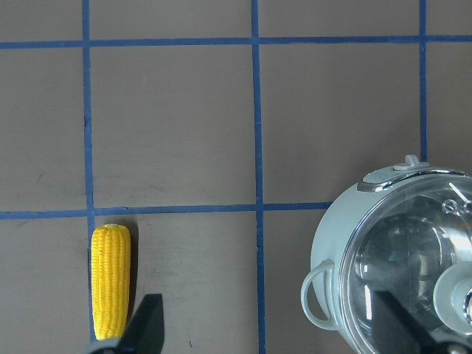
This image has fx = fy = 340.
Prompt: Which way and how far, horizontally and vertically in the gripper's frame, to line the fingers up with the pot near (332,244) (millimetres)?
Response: Right by 95 millimetres; down by 43 millimetres

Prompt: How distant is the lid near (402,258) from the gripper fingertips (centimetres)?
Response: 33.6 centimetres

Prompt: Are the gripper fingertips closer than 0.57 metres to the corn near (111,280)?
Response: Yes

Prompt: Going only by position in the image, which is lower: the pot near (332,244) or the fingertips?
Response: The fingertips

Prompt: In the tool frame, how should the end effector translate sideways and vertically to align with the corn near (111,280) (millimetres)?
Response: Left by 176 millimetres; down by 104 millimetres

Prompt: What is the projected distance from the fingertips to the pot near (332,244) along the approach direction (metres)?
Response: 0.228 metres

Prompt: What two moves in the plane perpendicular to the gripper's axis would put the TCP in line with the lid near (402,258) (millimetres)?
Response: Right by 195 millimetres; down by 72 millimetres

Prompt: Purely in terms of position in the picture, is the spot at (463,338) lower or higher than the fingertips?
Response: Lower

